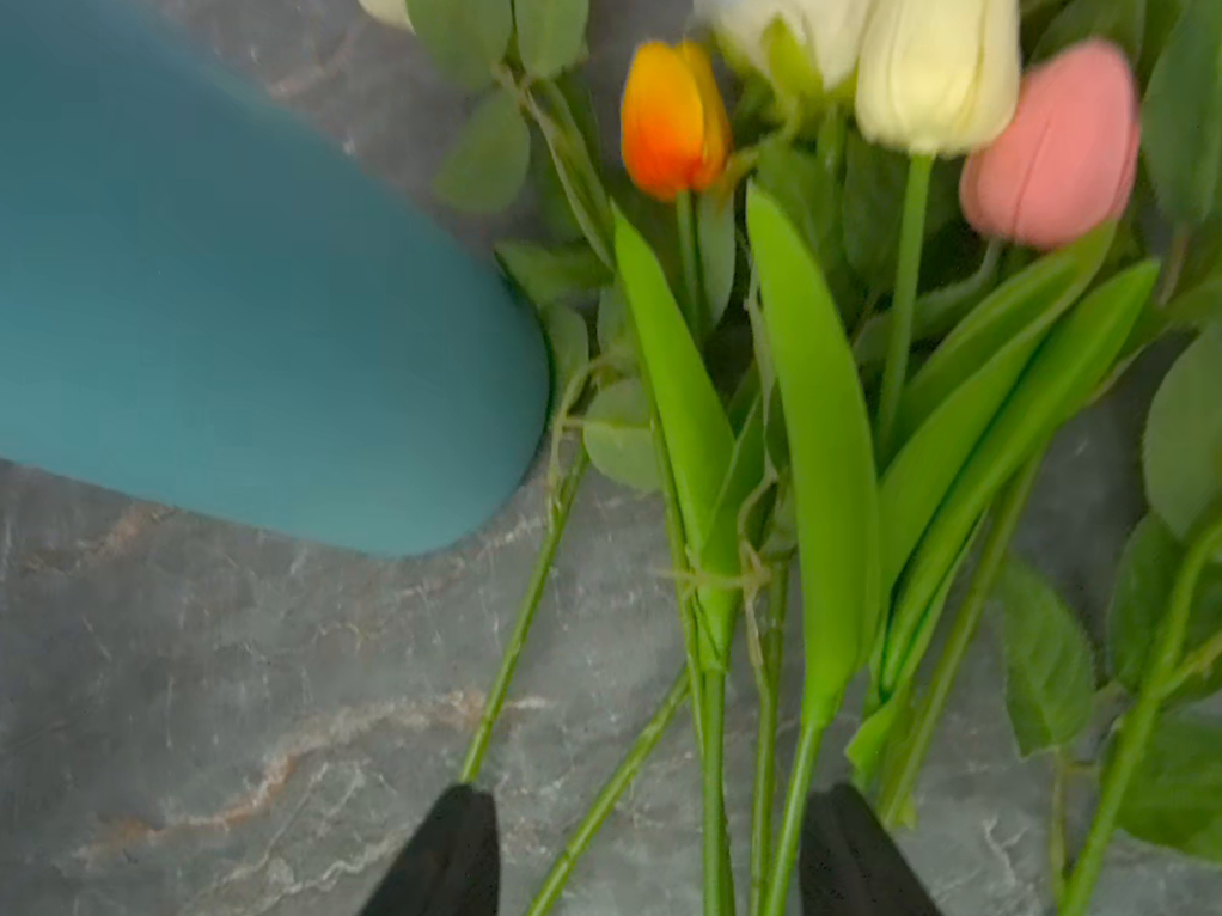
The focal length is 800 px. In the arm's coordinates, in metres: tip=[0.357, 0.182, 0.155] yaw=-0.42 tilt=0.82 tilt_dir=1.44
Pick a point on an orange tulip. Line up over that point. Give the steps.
Orange tulip: pixel (671, 108)
Where the gripper would land: (787, 738)
Offset right in the picture ≈ -0.020 m
Offset up in the picture ≈ 0.163 m
Picture right, in the arm's axes = (cos(yaw), sin(yaw)) = (cos(-0.42), sin(-0.42)) = (0.913, -0.408)
Picture up, in the arm's axes = (-sin(yaw), cos(yaw)) = (0.408, 0.913)
Move = offset right * picture right + offset up * picture up = -0.020 * (0.913, -0.408) + 0.163 * (0.408, 0.913) = (0.048, 0.157) m
Target = tip + move = (0.357, 0.182) + (0.048, 0.157) = (0.405, 0.339) m
Distance to move = sqrt(0.048^2 + 0.157^2) = 0.164 m
Lined up before the move (within 0.02 m)? 0.164 >= 0.02, so no
